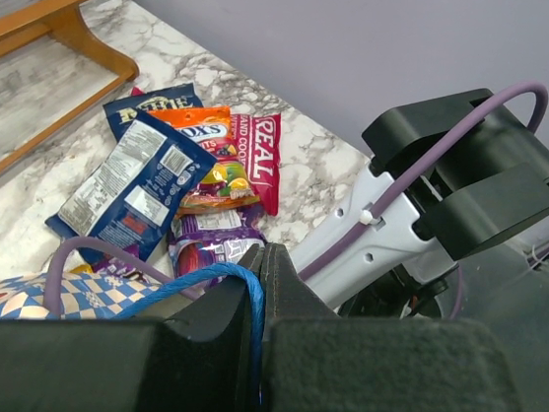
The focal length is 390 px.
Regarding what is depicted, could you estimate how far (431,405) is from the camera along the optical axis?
0.03m

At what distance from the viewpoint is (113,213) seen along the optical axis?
477mm

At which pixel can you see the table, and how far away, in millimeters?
(330,161), 725 millimeters

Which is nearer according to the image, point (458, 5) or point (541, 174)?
point (541, 174)

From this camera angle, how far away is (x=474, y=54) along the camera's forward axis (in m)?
0.60

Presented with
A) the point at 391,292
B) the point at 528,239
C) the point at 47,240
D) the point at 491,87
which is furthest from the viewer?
the point at 528,239

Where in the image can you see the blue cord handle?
(217, 274)

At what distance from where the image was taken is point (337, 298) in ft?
0.87

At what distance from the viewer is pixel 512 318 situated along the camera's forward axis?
640 mm

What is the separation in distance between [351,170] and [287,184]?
0.476 feet

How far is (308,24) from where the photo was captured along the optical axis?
705 millimetres

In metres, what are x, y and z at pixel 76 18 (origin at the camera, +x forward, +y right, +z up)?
(0.631, -0.323, 0.306)

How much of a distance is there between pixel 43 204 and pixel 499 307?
72.0 centimetres

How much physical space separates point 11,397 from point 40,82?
2.360 ft

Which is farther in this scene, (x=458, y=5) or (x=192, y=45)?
(x=192, y=45)

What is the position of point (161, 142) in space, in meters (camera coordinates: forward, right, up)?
(0.495, -0.144, 0.081)

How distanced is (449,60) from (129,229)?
0.56 meters

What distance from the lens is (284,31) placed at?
2.421 ft

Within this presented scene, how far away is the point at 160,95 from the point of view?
0.62 m
